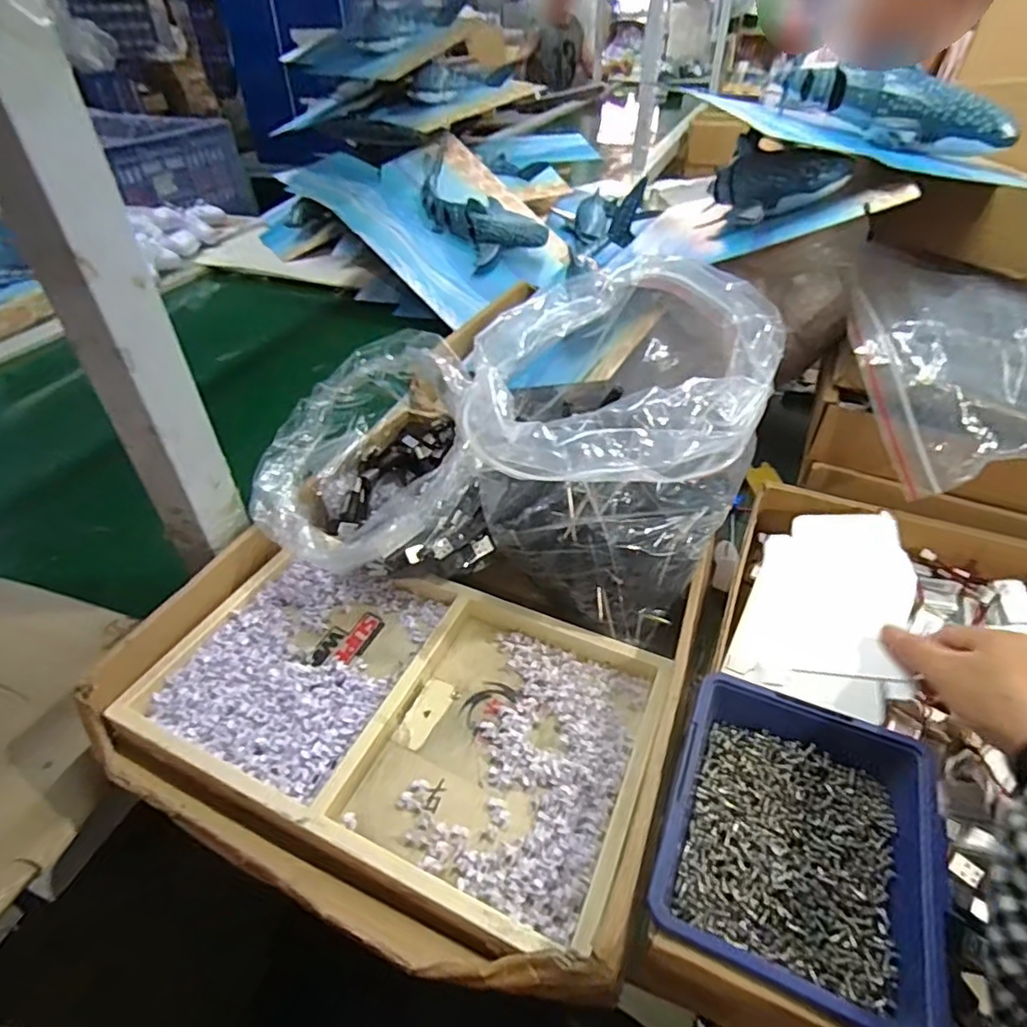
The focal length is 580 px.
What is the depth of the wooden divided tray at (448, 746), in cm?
39.1
